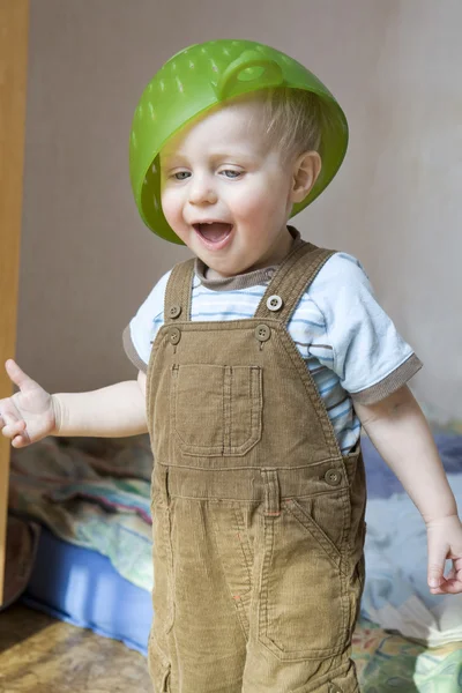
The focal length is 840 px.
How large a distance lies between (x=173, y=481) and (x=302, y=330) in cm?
21

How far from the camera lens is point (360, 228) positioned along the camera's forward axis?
2596mm

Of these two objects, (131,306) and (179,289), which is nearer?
(179,289)

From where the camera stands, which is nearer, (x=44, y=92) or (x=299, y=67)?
(x=299, y=67)

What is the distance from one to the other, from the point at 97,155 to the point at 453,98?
3.48ft

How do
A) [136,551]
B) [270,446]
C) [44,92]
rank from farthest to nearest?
[44,92] → [136,551] → [270,446]

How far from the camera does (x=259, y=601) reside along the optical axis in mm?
851

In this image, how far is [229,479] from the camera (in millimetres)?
843

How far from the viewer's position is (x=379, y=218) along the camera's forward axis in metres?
2.59

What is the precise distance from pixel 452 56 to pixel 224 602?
6.84 ft

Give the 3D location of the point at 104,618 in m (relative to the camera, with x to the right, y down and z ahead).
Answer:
(-0.22, 0.46, 1.44)

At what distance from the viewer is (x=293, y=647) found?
2.77ft

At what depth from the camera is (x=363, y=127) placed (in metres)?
2.57

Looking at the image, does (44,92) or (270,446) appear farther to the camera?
(44,92)

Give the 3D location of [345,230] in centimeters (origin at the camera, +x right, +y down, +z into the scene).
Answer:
(35, -36, 260)

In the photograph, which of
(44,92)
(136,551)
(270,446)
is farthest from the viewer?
(44,92)

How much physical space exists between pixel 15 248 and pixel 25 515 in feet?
1.93

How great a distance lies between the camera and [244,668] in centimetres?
90

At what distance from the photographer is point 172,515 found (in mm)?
897

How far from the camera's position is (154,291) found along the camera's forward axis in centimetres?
98

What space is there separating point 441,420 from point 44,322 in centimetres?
114

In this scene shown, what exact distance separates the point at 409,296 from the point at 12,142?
5.31 feet

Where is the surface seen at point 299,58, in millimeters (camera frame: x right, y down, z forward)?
(206, -863, 2525)
